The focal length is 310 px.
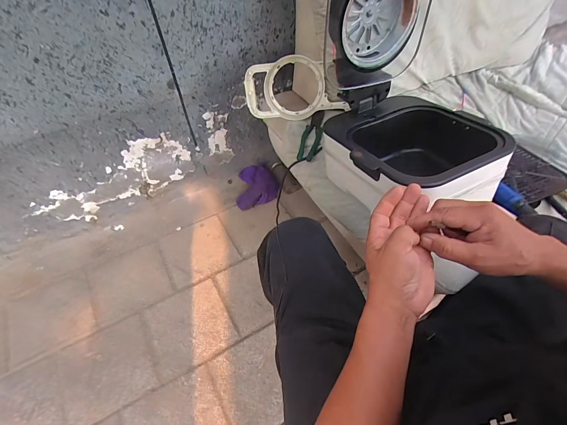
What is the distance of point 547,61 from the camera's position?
3.616 ft

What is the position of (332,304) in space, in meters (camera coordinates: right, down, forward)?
(0.081, 0.149, 0.510)

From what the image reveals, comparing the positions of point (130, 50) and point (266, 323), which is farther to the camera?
point (266, 323)

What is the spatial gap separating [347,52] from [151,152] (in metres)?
0.74

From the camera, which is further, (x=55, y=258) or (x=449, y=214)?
(x=55, y=258)

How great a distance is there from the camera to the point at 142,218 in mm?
1228

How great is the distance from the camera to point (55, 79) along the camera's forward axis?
0.79 m

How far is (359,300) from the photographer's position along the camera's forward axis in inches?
20.62

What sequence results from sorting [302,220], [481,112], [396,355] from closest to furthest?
[396,355]
[302,220]
[481,112]

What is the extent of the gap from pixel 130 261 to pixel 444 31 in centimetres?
130.0

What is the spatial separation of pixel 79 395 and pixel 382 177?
98.8cm

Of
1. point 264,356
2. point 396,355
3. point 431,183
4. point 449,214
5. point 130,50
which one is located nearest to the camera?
point 396,355

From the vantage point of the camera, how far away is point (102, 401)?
86.1cm

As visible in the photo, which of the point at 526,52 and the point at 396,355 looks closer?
the point at 396,355

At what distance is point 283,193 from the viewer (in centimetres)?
130.5

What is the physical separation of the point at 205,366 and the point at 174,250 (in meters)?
0.43

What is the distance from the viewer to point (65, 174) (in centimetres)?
98.6

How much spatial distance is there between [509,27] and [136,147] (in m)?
1.32

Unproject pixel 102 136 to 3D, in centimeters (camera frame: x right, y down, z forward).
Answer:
(-55.5, -23.2, 96.0)

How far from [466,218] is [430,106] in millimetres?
472

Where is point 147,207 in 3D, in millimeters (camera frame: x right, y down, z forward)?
(-529, -18, 1217)

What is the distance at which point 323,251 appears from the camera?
57.5cm

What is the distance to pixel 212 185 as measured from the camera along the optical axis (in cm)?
128.3
